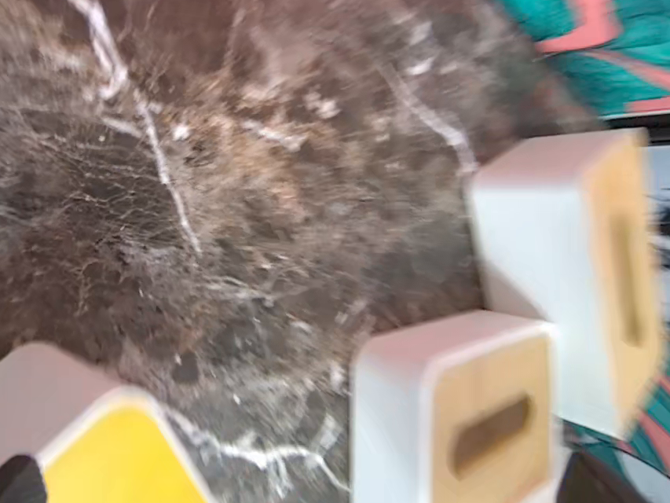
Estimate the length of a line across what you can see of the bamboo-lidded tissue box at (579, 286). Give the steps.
Physical size ~ 15.0 cm
Edges: (485, 296), (656, 279)
Apparent size = sqrt((656 - 485)**2 + (296 - 279)**2) = 172 px
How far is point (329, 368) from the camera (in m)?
0.343
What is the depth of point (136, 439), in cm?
15.7
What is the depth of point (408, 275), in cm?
39.7
